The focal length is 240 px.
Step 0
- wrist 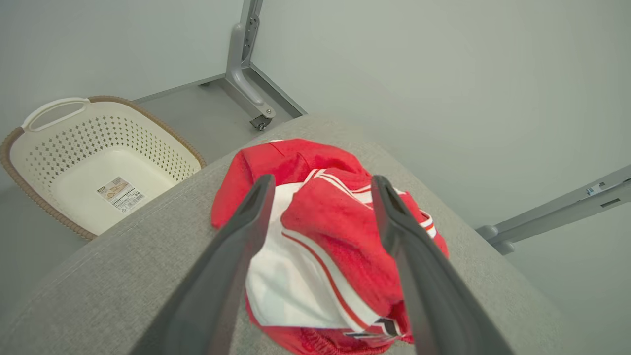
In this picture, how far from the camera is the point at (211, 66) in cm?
70.1 centimetres
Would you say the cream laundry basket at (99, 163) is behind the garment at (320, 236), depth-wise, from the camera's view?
yes
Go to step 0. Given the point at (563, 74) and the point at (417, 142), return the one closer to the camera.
the point at (563, 74)
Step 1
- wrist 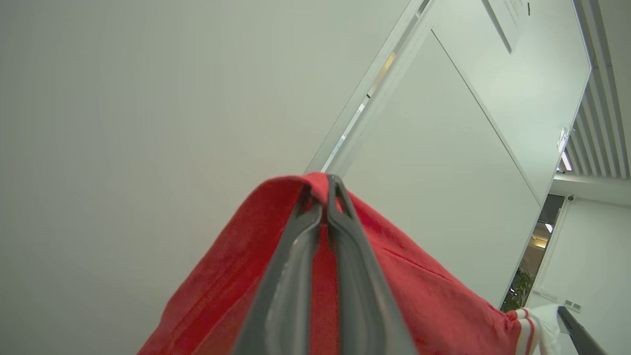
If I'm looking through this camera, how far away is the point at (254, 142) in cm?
40.1 centimetres
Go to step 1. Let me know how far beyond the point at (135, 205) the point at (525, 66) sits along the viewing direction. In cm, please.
41.1 centimetres
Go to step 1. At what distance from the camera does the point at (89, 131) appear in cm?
29.8 centimetres
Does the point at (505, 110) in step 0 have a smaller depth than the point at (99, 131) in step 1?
no
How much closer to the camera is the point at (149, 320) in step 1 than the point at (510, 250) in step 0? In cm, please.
30.9 centimetres
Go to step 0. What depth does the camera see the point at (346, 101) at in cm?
73.3 centimetres
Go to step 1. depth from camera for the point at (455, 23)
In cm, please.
55.6 centimetres
